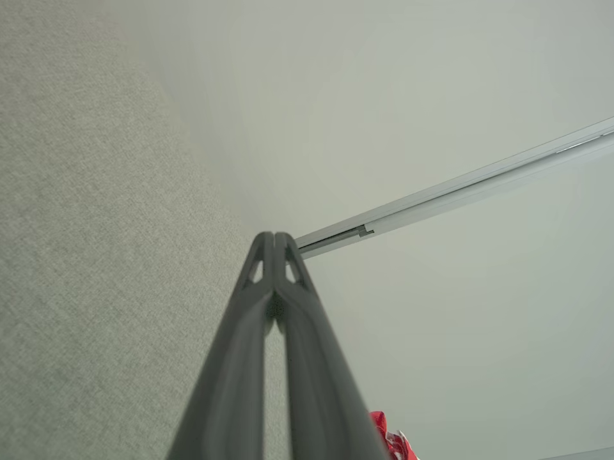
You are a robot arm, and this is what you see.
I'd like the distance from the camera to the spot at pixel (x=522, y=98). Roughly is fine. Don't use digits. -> Six hundred ten millimetres
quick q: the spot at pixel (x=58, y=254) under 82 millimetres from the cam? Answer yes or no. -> No
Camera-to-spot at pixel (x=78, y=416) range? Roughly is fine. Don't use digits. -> One hundred forty-four millimetres
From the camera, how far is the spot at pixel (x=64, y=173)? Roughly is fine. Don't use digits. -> One hundred eighty-one millimetres
